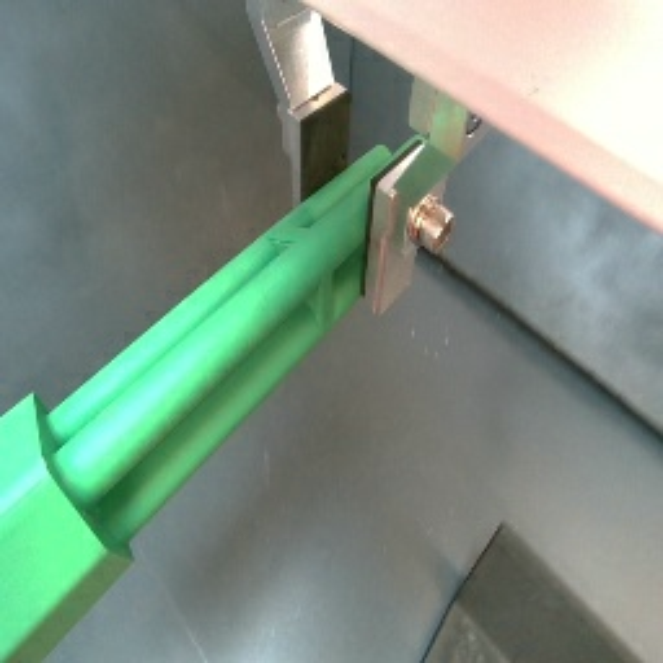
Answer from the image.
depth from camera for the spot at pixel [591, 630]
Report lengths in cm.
17.7 cm

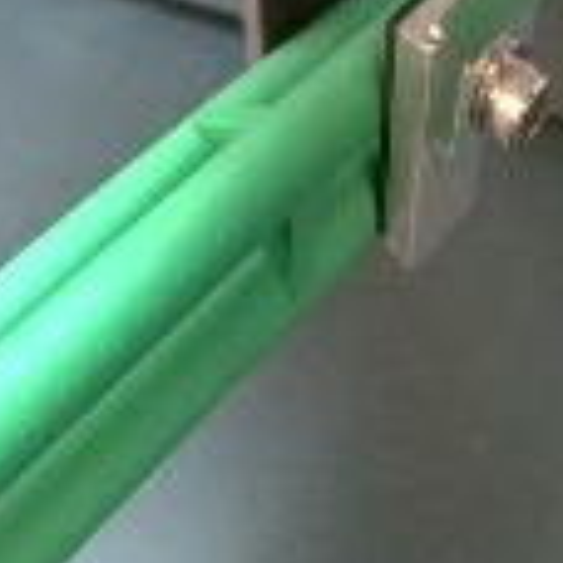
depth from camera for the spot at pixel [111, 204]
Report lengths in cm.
12.3 cm

